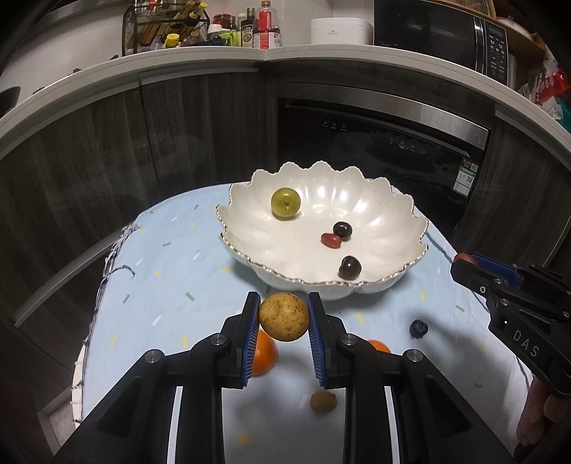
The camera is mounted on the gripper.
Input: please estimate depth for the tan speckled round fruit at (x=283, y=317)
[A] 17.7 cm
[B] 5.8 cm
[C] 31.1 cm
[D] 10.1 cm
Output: D
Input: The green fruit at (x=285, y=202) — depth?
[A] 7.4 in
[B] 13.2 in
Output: B
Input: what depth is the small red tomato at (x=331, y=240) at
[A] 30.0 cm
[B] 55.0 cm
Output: A
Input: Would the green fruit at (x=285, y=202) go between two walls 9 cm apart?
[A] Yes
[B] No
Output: A
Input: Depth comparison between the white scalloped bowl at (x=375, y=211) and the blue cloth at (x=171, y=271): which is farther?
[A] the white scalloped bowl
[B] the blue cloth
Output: A
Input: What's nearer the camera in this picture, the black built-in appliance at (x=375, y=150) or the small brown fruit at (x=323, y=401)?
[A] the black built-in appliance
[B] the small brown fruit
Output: B
